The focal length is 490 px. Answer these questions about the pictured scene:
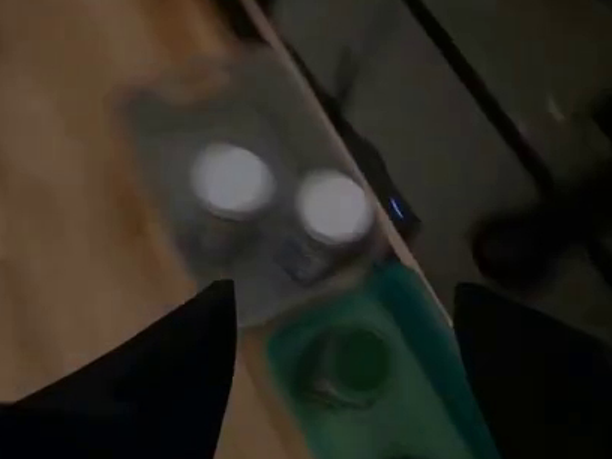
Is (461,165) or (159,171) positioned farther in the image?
(461,165)

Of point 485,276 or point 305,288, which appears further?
point 485,276

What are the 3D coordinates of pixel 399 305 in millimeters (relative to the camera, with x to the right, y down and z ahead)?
(75, 61, 393)

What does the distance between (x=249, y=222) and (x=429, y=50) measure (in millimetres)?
1551

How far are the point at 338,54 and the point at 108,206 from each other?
1.359 metres

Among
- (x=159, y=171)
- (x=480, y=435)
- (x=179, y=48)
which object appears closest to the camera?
(x=480, y=435)

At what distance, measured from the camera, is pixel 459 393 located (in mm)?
371

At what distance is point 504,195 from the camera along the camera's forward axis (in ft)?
4.980

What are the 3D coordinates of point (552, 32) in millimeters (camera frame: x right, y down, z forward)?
(945, -755, 1832)

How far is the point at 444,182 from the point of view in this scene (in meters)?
1.497

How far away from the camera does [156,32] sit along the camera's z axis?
46.9 centimetres

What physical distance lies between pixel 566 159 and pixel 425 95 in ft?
1.707

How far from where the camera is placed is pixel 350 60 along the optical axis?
5.278 feet

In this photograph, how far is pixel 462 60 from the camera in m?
1.698

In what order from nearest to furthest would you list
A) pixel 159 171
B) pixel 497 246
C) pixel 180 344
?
pixel 180 344, pixel 159 171, pixel 497 246

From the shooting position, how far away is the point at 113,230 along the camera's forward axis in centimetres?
39.4

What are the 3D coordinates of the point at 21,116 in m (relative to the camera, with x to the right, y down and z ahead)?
(-0.243, -0.097, 0.414)

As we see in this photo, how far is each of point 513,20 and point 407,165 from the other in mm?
834

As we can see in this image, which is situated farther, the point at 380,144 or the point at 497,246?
the point at 380,144

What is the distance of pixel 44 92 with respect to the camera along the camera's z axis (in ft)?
1.396

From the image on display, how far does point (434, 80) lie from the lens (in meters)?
1.642

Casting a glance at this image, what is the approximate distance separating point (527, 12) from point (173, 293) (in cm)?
195.8

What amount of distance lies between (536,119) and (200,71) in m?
1.508
